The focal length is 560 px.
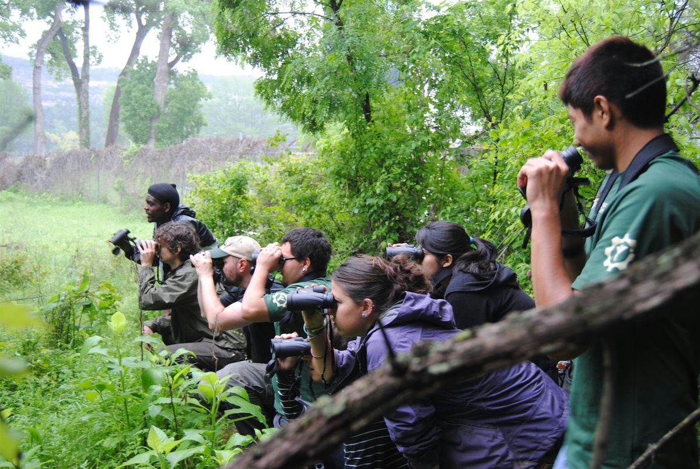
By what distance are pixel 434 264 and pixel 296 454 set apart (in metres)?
2.68

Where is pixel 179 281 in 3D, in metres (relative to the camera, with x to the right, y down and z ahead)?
(-1.18, 0.32, 3.88)

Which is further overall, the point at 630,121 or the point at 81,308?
the point at 81,308

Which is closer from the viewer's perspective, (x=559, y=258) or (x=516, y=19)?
(x=559, y=258)

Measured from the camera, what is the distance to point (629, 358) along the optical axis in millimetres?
1162

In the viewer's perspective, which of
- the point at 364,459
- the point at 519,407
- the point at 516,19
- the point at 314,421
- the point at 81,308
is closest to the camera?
the point at 314,421

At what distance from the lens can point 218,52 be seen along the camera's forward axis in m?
7.19

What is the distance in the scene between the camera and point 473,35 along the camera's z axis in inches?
230

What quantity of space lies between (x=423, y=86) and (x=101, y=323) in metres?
3.95

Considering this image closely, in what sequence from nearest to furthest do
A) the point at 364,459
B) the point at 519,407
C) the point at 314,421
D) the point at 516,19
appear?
the point at 314,421 < the point at 519,407 < the point at 364,459 < the point at 516,19

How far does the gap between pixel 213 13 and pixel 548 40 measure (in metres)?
4.53

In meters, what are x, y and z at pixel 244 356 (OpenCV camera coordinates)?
(-0.77, 0.90, 4.12)

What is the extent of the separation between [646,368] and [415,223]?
5.11 m

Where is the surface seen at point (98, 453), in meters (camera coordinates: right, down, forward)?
(-1.26, 1.09, 2.80)

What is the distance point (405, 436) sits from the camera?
2039 millimetres

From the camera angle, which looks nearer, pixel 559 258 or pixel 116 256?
pixel 559 258

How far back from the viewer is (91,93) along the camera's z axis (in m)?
42.5

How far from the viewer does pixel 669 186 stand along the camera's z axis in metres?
1.13

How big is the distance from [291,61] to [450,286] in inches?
175

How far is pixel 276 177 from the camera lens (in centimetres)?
723

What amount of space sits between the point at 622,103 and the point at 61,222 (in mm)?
14867

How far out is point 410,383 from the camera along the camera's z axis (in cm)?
68

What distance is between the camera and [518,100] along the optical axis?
19.0 ft
